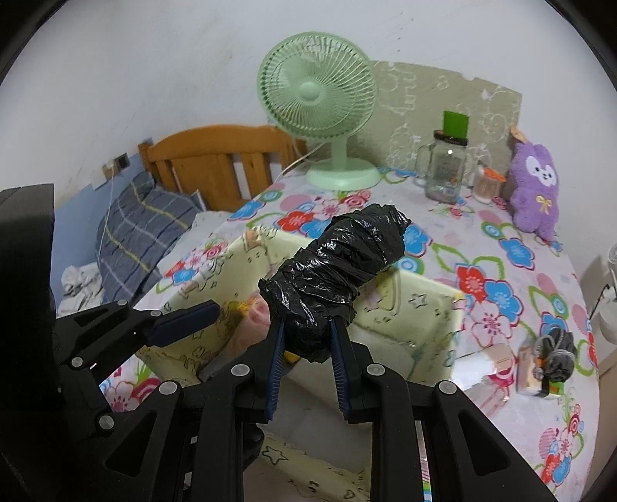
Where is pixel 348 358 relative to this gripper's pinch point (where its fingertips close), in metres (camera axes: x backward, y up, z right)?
(0.044, 0.000, 0.015)

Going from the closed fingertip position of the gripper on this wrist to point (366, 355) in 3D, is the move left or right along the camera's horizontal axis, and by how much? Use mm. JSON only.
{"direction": "right", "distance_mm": 23}

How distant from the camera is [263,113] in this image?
1.958 ft

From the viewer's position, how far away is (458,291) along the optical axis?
14.4cm

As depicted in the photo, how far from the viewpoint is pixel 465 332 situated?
216 millimetres

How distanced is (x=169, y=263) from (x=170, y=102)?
0.742m

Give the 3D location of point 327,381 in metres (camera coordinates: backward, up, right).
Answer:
(-0.180, -0.097, 0.017)

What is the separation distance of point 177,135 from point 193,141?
11.0 cm

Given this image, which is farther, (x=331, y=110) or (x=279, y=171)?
(x=279, y=171)

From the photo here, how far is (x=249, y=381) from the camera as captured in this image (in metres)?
0.074

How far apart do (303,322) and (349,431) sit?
0.127m

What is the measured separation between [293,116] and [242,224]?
215 millimetres

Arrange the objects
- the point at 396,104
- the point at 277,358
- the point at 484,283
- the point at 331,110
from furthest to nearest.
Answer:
the point at 396,104, the point at 331,110, the point at 484,283, the point at 277,358

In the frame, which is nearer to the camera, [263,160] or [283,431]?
[283,431]

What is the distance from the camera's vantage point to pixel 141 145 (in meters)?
0.906

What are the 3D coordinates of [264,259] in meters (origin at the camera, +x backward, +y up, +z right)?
(-0.234, 0.005, -0.042)

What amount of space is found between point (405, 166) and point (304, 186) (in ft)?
0.891

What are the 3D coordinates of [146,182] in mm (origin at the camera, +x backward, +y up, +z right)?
(-956, 419, -814)

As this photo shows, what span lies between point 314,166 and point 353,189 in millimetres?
129

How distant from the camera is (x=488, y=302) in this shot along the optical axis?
238mm

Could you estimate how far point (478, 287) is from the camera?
257 mm

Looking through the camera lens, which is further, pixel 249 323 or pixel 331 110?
pixel 331 110

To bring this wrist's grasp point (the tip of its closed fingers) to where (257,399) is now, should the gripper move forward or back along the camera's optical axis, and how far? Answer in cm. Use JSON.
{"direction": "back", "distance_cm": 6.1}

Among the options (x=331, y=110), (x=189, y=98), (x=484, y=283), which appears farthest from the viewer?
(x=189, y=98)

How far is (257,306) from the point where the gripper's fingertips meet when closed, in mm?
97

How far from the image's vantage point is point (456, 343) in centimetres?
11.7

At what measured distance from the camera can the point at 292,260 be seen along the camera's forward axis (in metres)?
0.133
